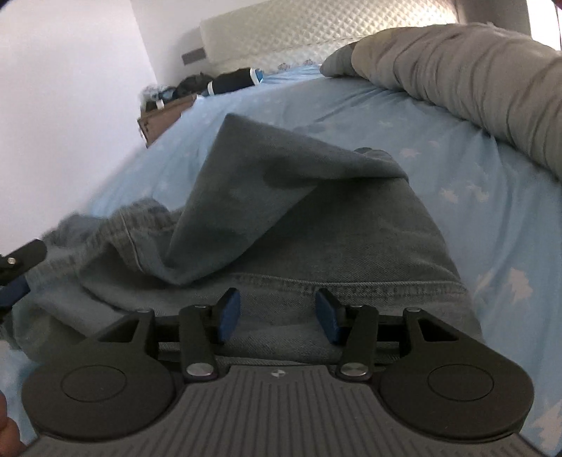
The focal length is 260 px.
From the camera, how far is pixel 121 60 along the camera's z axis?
1144 mm

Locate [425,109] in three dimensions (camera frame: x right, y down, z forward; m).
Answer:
(0.300, -0.246, 0.433)

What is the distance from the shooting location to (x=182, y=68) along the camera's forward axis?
1486 mm

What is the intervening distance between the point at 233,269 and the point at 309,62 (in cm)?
158.1

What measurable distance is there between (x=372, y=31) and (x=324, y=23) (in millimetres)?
291

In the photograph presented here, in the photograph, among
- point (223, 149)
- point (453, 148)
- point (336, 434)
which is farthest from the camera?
point (453, 148)

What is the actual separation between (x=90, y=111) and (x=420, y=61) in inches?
53.28

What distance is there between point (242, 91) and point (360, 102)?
72.3 centimetres

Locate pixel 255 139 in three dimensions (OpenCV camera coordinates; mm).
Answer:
(-12, -49, 136)

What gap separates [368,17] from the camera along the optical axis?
1.101m

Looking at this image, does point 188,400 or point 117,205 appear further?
point 117,205

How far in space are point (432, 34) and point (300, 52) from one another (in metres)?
1.166

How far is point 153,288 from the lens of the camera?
0.502ft

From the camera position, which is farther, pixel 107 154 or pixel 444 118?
pixel 107 154

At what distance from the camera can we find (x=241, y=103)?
2.701 feet

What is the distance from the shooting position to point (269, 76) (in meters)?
1.281

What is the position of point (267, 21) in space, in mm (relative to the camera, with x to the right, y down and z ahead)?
(-59, -1231, 1194)

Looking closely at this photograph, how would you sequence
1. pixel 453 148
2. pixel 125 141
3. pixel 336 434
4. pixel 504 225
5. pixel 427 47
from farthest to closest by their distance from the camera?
pixel 125 141
pixel 427 47
pixel 453 148
pixel 504 225
pixel 336 434

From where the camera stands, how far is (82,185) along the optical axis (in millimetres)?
931

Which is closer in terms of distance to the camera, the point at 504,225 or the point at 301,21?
the point at 504,225

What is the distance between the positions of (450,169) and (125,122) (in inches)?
60.81

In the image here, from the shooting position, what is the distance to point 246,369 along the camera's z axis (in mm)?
59

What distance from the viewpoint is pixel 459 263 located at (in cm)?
17.8
